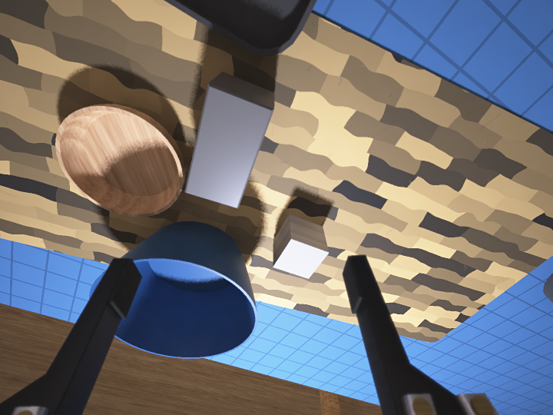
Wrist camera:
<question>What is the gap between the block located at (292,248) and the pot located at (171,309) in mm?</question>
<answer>24</answer>
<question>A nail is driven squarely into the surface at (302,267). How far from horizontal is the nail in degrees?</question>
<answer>90</answer>
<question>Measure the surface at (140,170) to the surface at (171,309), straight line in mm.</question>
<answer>155</answer>
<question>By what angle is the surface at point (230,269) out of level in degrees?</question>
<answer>76</answer>
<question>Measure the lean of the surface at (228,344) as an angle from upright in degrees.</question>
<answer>11</answer>
